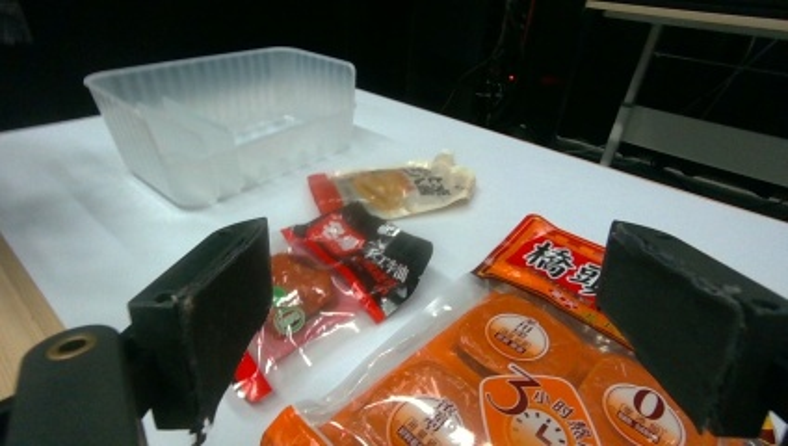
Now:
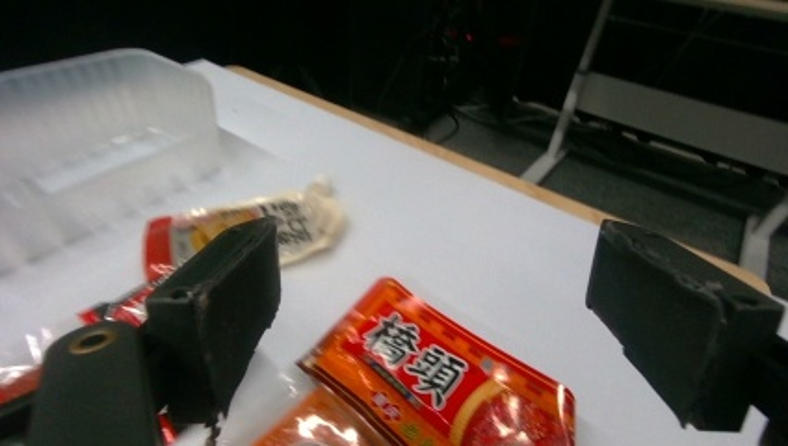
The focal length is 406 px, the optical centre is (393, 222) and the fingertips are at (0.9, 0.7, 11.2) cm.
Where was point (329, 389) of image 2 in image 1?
[512, 287]
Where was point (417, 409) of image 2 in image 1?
[587, 305]
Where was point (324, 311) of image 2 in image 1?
[475, 243]
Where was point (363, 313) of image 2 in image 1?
[519, 240]
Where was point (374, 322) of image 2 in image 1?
[530, 247]
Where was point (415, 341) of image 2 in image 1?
[570, 260]
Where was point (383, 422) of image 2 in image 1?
[567, 309]
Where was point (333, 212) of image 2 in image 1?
[465, 175]
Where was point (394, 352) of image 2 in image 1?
[554, 268]
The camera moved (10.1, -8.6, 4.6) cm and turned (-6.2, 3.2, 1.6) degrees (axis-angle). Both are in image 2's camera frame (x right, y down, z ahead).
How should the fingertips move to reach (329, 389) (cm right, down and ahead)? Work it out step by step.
Same point in image 1: (512, 287)
Lens distortion: small
Without the rotation = (512, 287) rotated by (6.2, -3.2, -1.6) degrees = (488, 239)
Disparity in x = 488 - 329 = 159 px
Pixels from centre = 488 - 393 = 95 px
Depth = (focal length × move right - pixels from centre × move ahead) / disparity = (406 × 10.1 - 95 × 4.6) / 159 = (4100.6 - 437) / 159 = 3663.6 / 159 = 23.0 cm
Right of the camera = (x - centre x) × depth / focal length = (329 - 393) × 23.0 / 406 = -3.6 cm
Down from the camera = (y - centre y) × depth / focal length = (389 - 222) × 23.0 / 406 = 9.5 cm
From the fingertips = (right, down, depth) - fingertips = (-3.6, 9.5, 23.0) - (0.9, 0.7, 11.2) = (-4.5, 8.8, 11.8) cm
Would the fingertips close on that exact spot? no
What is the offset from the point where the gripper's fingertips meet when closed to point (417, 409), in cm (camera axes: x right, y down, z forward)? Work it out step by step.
Same point in image 1: (587, 305)
Lens distortion: small
Without the rotation = (587, 305) rotated by (6.2, -3.2, -1.6) degrees = (559, 254)
Disparity in y = 254 - 409 = -155 px
Pixels from centre = 254 - 222 = 32 px
Depth = (focal length × move down - pixels from centre × move ahead) / disparity = (406 × (-8.6) - 32 × 4.6) / (-155) = (-3491.6 - 147.2) / (-155) = -3638.8 / (-155) = 23.5 cm
Right of the camera = (x - centre x) × depth / focal length = (417 - 393) × 23.5 / 406 = 1.4 cm
Down from the camera = (y - centre y) × depth / focal length = (409 - 222) × 23.5 / 406 = 10.8 cm
From the fingertips = (right, down, depth) - fingertips = (1.4, 10.8, 23.5) - (0.9, 0.7, 11.2) = (0.5, 10.1, 12.3) cm
Would the fingertips close on that exact spot? no
